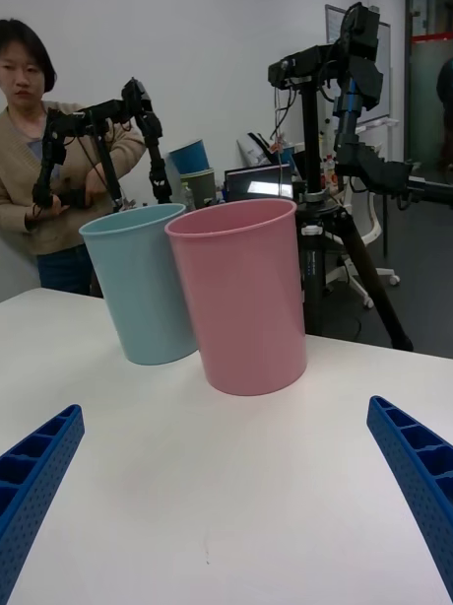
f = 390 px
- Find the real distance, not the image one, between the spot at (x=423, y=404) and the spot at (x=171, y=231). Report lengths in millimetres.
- 367 mm
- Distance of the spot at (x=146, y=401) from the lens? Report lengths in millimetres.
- 519 mm
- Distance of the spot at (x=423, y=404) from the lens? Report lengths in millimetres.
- 426 mm
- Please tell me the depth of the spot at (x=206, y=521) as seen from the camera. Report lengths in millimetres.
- 343 mm
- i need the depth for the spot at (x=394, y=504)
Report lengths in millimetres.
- 327 mm
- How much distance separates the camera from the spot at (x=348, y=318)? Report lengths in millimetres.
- 2122 mm
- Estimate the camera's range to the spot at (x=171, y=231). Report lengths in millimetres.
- 514 mm
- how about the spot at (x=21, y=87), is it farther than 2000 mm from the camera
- Nope
